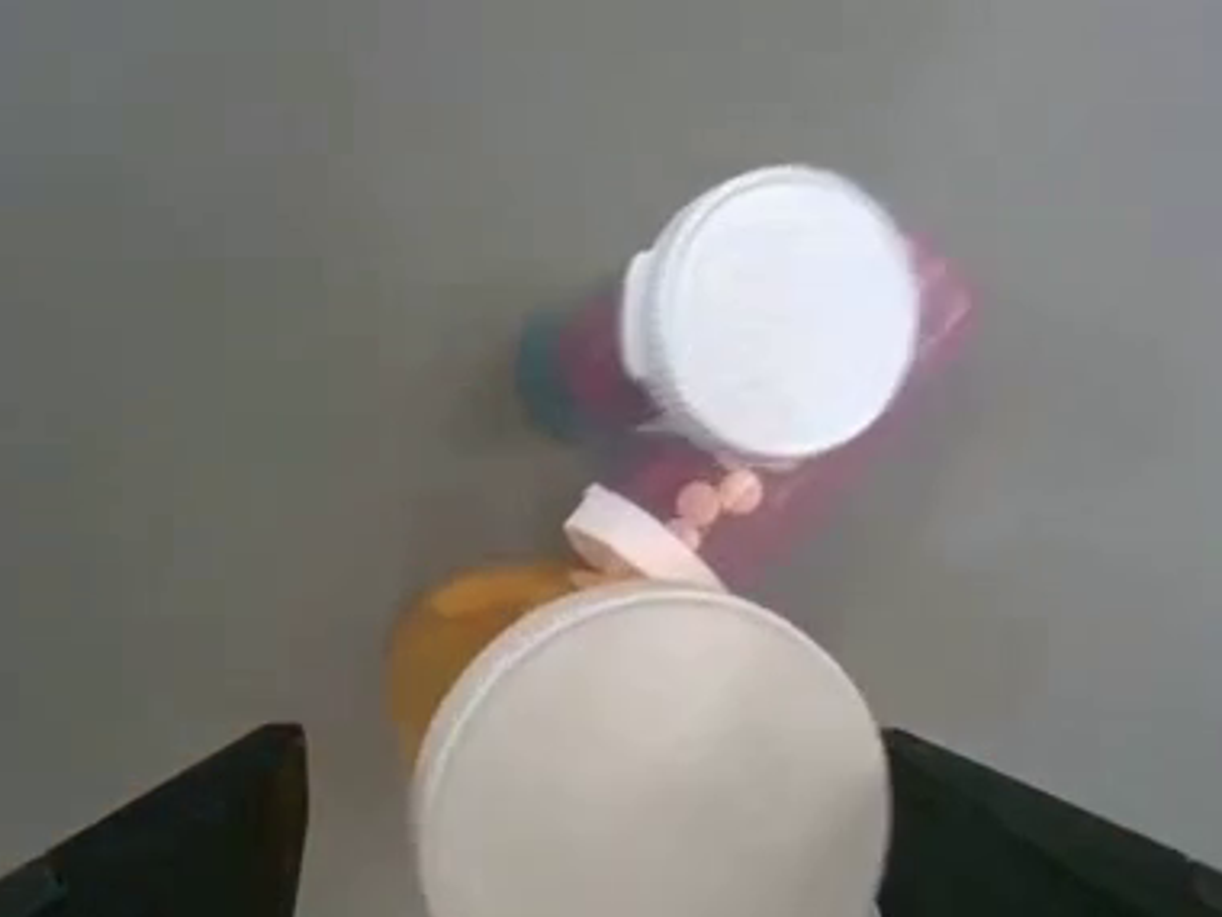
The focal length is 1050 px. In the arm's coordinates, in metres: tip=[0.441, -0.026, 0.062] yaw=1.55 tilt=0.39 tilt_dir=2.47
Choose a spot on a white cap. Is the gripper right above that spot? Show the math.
White cap: pixel (651, 818)
Going straight down, the gripper lands at: (587, 771)
Offset right in the image ~ 0.000 m
Offset up in the image ~ 0.000 m
Image right, in the arm's axes = (cos(yaw), sin(yaw)) = (cos(1.55), sin(1.55)) = (0.021, 1.000)
Image up, in the arm's axes = (-sin(yaw), cos(yaw)) = (-1.000, 0.021)
Move = offset right * image right + offset up * image up = 0.000 * (0.021, 1.000) + 0.000 * (-1.000, 0.021) = (0.000, 0.000) m
New position = tip + move = (0.441, -0.026) + (0.000, 0.000) = (0.441, -0.026) m
Distance to move = sqrt(0.000**2 + 0.000**2) = 0.000 m
Lined up (within 0.02 m)? 0.000 < 0.02, so yes
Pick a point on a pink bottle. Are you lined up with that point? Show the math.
Pink bottle: pixel (773, 307)
Going straight down, the gripper lands at: (587, 771)
Offset right in the image ~ 0.012 m
Offset up in the image ~ 0.045 m
Image right, in the arm's axes = (cos(yaw), sin(yaw)) = (cos(1.55), sin(1.55)) = (0.021, 1.000)
Image up, in the arm's axes = (-sin(yaw), cos(yaw)) = (-1.000, 0.021)
Move = offset right * image right + offset up * image up = 0.012 * (0.021, 1.000) + 0.045 * (-1.000, 0.021) = (-0.045, 0.013) m
New position = tip + move = (0.441, -0.026) + (-0.045, 0.013) = (0.396, -0.013) m
Distance to move = sqrt((-0.045)**2 + 0.013**2) = 0.047 m
Lined up (within 0.02 m)? 0.047 >= 0.02, so no
